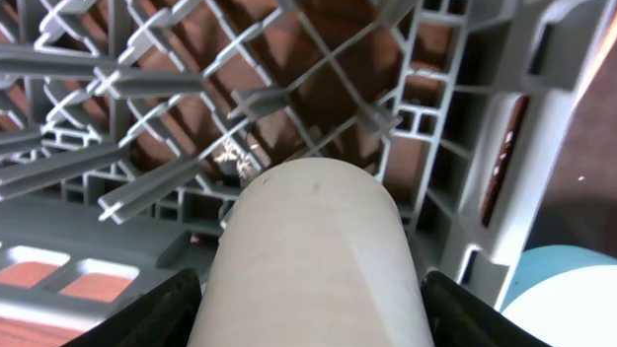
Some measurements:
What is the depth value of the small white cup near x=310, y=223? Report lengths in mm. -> 83
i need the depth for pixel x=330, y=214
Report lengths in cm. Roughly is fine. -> 9
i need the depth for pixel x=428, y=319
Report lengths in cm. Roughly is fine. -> 9
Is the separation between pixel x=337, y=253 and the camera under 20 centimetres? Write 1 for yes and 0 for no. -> 1
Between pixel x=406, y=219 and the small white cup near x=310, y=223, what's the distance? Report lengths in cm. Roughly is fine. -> 14
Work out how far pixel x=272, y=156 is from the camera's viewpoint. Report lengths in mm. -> 214
